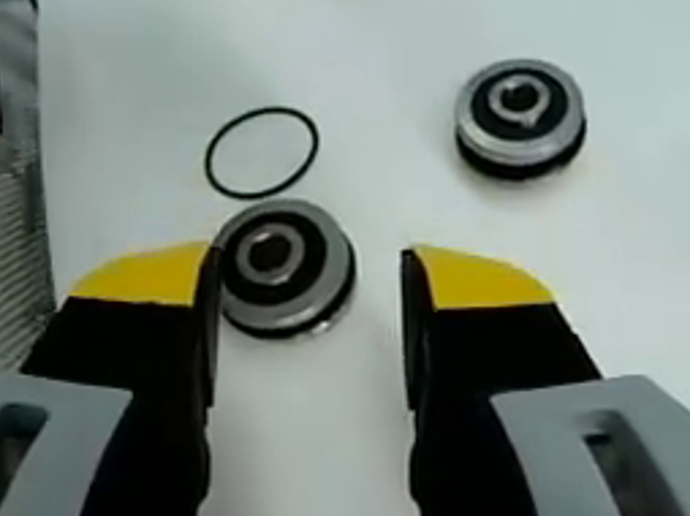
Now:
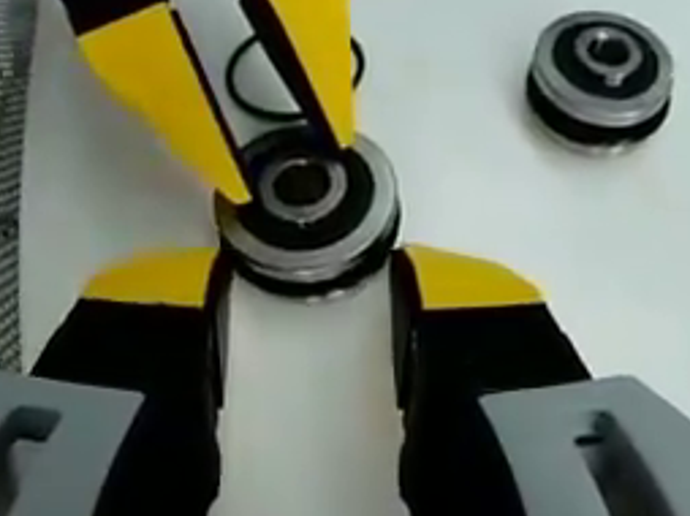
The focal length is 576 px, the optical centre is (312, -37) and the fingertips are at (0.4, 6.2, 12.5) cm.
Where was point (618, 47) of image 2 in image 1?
[527, 92]
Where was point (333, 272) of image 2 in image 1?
[301, 318]
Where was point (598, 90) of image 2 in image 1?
[515, 135]
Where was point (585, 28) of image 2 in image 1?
[497, 81]
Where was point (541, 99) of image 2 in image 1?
[467, 149]
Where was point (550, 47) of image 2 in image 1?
[468, 103]
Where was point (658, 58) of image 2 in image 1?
[567, 94]
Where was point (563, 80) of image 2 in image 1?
[482, 132]
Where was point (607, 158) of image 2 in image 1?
[537, 187]
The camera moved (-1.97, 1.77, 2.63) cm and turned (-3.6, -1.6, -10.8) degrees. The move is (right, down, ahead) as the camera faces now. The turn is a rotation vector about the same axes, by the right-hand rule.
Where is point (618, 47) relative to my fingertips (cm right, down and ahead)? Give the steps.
Match in image 1: (527, 92)
Lens distortion: too large to triangulate
Estimated depth ≈ 14.2 cm
Right of the camera ≈ 8.5 cm
Down from the camera ≈ 2.3 cm
From the fingertips = (right, down, depth) - fingertips = (8.5, 2.3, 14.2) - (0.4, 6.2, 12.5) = (8.1, -3.9, 1.7) cm
If I closed now, would that point be between the fingertips? no
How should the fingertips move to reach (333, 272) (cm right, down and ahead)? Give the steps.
Match in image 1: (301, 318)
Lens distortion: too large to triangulate
Estimated depth ≈ 10.7 cm
Right of the camera ≈ 0.4 cm
Down from the camera ≈ 6.4 cm
From the fingertips = (right, down, depth) - fingertips = (0.4, 6.4, 10.7) - (0.4, 6.2, 12.5) = (0.0, 0.2, -1.8) cm
If I closed now, would that point be between the fingertips? yes
